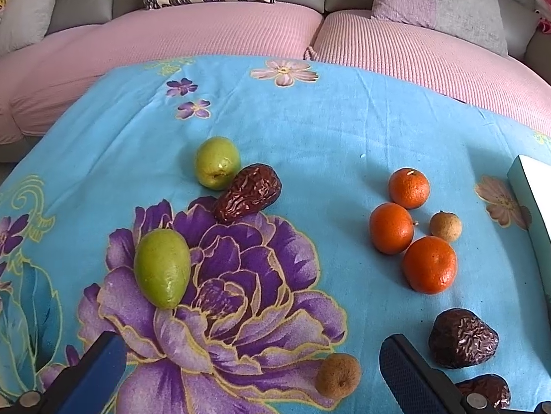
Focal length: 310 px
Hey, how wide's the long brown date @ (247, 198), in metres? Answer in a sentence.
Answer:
The long brown date @ (247, 198) is approximately 0.031 metres in width.
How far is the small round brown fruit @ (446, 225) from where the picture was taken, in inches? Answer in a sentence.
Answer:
Seen from the camera, the small round brown fruit @ (446, 225) lies at a depth of 7.7 inches.
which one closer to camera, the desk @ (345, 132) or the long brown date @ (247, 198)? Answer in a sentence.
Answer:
Of the two, the desk @ (345, 132) and the long brown date @ (247, 198), the one nearest the camera is the long brown date.
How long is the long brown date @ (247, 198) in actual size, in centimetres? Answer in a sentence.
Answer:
Judging from the image, the long brown date @ (247, 198) is about 5.4 centimetres long.
